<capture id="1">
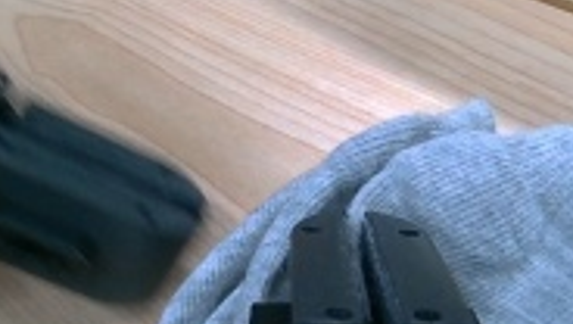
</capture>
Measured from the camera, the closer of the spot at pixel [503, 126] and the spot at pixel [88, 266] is the spot at pixel [88, 266].
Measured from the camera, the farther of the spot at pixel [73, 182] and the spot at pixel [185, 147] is the spot at pixel [185, 147].
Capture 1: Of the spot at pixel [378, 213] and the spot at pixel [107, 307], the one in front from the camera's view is the spot at pixel [378, 213].
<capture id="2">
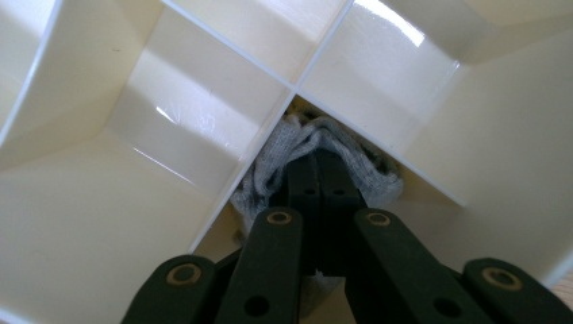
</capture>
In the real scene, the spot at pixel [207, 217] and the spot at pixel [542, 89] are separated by 118 mm, point to point.
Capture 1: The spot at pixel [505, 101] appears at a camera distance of 160 mm.
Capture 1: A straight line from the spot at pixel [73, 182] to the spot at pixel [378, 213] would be 57 mm long.
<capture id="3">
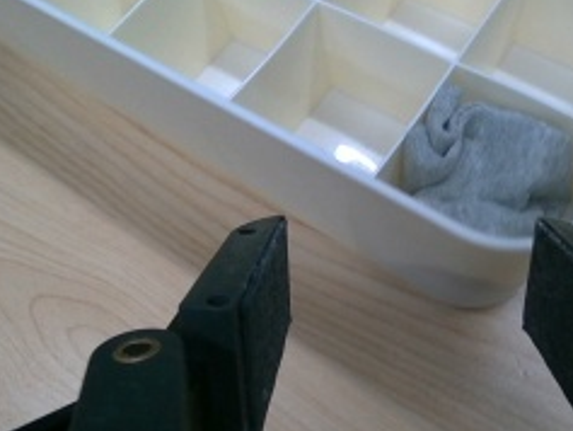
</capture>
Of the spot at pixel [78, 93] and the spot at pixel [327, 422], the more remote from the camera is the spot at pixel [78, 93].
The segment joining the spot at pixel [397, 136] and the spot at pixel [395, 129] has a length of 4 mm.
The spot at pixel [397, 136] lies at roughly 219 mm from the camera.
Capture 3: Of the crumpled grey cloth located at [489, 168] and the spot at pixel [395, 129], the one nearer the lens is the crumpled grey cloth located at [489, 168].
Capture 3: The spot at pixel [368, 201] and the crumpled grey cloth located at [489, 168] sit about 59 mm from each other.
